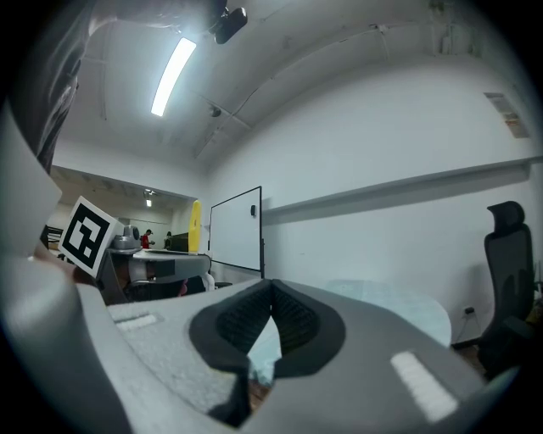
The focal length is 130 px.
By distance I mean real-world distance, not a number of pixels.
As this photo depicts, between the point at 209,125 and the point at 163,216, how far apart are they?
539.1 centimetres

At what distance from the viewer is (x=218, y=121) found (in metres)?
2.196

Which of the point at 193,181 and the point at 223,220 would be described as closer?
the point at 223,220

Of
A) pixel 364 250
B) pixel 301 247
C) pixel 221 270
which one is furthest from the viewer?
pixel 221 270

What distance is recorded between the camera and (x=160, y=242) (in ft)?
16.444

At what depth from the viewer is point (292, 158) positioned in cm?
145.8

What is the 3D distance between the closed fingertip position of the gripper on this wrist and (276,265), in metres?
1.566

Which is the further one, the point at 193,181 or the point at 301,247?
the point at 193,181

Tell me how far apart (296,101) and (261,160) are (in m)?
1.117

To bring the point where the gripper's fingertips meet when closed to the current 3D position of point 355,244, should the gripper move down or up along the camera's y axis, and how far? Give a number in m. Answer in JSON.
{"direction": "down", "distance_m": 0.215}

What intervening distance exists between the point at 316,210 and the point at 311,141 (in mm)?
805

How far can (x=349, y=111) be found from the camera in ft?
3.434

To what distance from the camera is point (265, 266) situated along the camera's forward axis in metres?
1.655

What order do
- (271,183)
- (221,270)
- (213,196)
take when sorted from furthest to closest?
(213,196)
(221,270)
(271,183)

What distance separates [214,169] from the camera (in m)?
2.995

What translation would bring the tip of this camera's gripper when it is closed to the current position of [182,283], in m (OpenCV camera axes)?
(-0.131, 0.053, 0.055)

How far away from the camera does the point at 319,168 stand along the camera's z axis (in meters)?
1.214

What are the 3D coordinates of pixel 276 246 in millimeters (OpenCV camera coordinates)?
(59, 397, 1608)

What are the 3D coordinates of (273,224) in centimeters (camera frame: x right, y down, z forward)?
(2.7, 11.8, 169.6)

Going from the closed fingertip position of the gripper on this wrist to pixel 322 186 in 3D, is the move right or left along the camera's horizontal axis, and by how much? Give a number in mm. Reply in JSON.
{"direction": "right", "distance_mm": 499}

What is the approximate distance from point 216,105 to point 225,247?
2382 millimetres

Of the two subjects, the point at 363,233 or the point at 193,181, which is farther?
the point at 193,181

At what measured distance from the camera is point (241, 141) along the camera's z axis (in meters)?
2.361

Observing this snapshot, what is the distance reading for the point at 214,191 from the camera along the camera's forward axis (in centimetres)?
273.5

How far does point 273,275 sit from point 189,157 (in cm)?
341.9

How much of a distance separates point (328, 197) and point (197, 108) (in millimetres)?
2818

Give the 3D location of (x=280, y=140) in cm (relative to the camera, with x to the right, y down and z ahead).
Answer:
(12.4, -105.7, 164.4)
